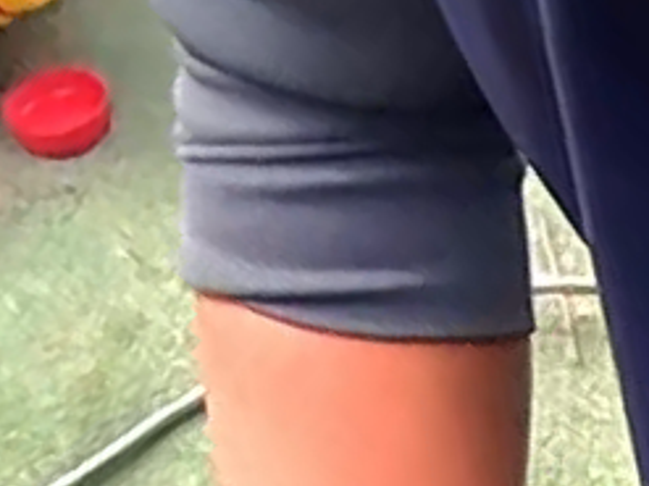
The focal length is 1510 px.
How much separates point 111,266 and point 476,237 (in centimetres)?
40.5

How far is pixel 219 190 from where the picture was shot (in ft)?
1.129

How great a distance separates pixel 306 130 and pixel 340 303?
3.8 cm

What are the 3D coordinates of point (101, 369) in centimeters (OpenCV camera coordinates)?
(-9.7, 5.5, 66.3)

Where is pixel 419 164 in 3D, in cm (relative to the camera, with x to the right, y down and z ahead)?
(2.1, -1.7, 33.6)

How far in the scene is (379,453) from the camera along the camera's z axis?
327 mm

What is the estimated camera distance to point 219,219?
346 mm

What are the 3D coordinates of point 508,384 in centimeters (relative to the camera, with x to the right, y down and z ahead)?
(4.3, 3.3, 35.1)

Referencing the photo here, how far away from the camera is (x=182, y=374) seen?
2.158 feet

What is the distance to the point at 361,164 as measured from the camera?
0.329 m

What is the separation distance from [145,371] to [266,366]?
33.5 cm

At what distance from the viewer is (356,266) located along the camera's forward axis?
0.332 metres

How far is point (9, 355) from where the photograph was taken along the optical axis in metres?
0.682

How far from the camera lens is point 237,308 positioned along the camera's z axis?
33.7 centimetres

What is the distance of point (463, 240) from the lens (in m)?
0.345
